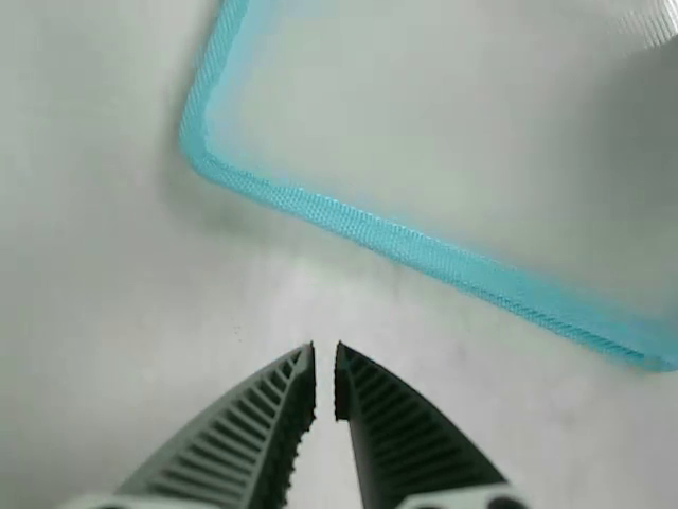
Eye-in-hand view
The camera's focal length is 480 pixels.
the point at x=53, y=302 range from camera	0.198 m
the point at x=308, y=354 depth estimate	0.125 m
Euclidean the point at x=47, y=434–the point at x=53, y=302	0.054 m
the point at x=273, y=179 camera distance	0.191 m
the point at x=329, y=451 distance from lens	0.190 m
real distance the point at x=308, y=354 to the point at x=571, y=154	0.129 m
